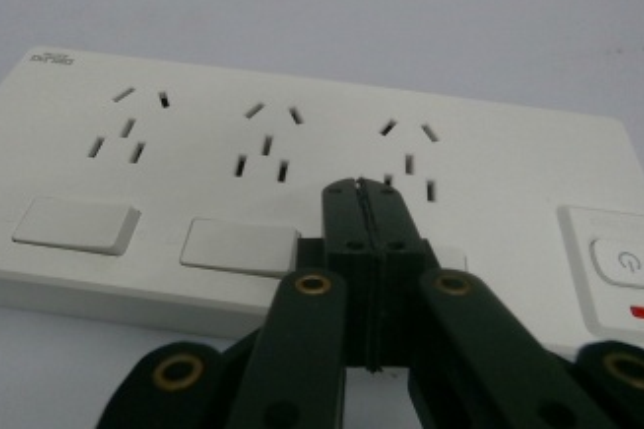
The object referred to as the white rocker switch at pixel (85, 227) is roughly 29 millimeters long.
The scene depth at the white power strip is 117 millimeters.
From the lens, the white rocker switch at pixel (85, 227) is about 111 millimeters away.
